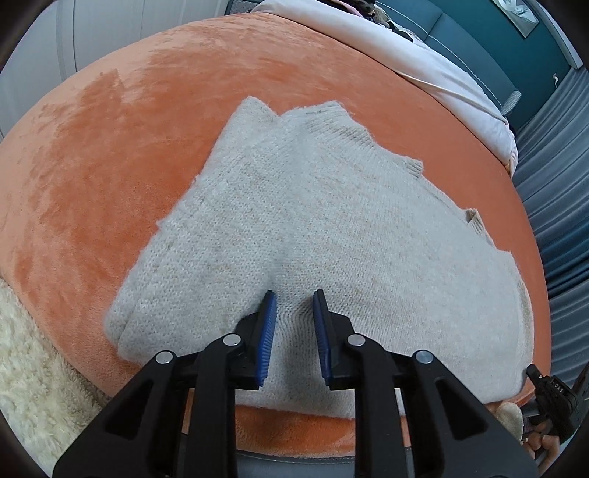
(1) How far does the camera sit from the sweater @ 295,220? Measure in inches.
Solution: Roughly 6.5 inches from the viewpoint.
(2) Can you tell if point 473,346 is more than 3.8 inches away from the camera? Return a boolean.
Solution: True
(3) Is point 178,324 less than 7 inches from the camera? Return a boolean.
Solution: True
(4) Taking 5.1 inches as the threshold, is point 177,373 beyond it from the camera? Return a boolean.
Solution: False
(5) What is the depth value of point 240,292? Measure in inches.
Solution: Roughly 5.0 inches.
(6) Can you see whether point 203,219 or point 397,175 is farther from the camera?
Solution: Point 397,175, I'd say.
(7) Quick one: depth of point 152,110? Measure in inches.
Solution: About 6.7 inches.
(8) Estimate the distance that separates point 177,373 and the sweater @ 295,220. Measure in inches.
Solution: About 5.0 inches.
